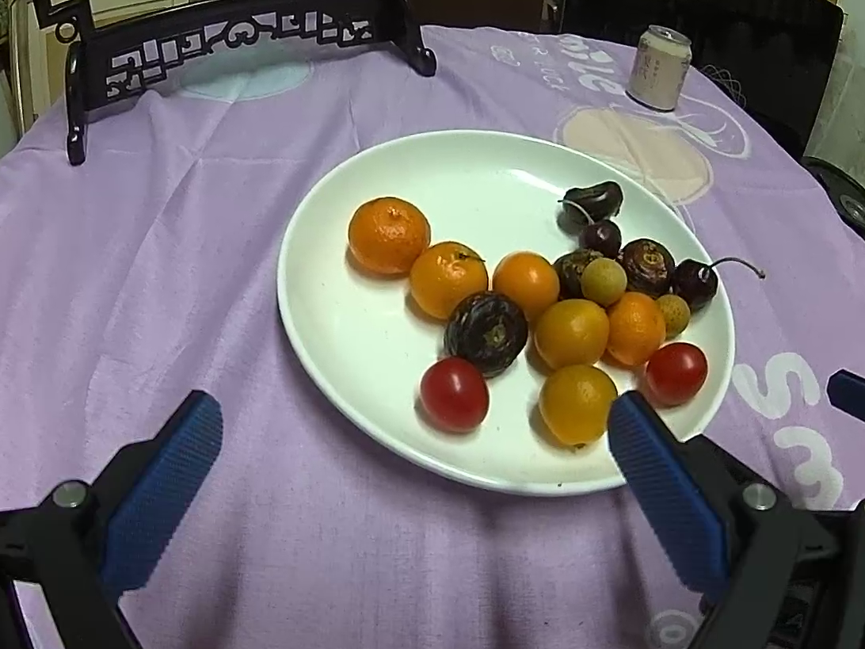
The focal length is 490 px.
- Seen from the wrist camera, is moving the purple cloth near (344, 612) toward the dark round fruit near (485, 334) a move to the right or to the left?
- Right.
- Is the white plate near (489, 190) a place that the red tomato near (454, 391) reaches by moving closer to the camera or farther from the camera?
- Farther.
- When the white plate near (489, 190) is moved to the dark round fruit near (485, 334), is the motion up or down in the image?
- Down.
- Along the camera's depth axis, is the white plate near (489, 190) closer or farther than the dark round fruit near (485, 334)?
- Farther.
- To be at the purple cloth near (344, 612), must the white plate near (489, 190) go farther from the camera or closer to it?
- Closer.
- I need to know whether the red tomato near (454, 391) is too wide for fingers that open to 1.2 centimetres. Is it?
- Yes.
